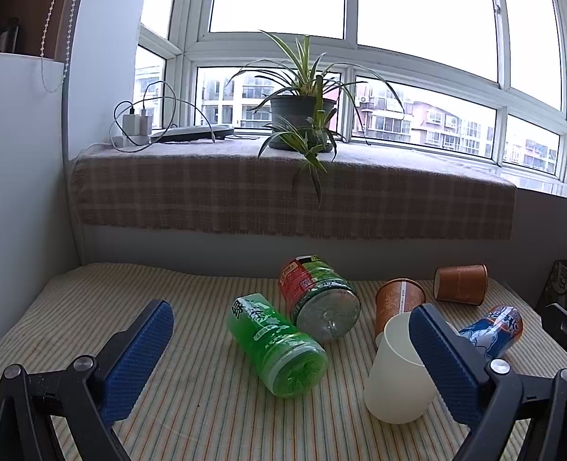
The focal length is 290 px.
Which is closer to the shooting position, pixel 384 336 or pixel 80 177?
pixel 384 336

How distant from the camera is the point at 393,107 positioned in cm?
116.7

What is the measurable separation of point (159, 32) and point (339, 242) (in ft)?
3.369

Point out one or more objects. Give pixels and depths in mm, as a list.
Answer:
- striped bed [202,418]: 219 mm
- green bottle [277,343]: 248 mm
- red-labelled bottle [317,297]: 305 mm
- white cup [395,375]: 198 mm

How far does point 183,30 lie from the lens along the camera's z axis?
93.9 centimetres

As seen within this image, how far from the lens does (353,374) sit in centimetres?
28.6

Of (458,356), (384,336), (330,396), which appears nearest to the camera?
(458,356)

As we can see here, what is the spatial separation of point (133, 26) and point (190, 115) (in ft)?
1.823

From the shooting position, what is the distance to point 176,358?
11.33 inches

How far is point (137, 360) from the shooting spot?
77mm

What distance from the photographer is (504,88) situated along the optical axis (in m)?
1.071

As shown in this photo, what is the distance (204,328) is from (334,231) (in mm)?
271

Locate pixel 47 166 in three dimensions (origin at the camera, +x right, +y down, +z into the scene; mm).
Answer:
(-433, -114, 388)

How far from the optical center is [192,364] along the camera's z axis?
28.5 cm

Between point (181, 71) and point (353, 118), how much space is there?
2.510ft

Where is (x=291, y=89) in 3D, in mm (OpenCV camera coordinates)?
(14, -285, 536)

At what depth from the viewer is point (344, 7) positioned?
3.157 ft

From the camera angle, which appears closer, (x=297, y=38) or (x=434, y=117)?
(x=297, y=38)
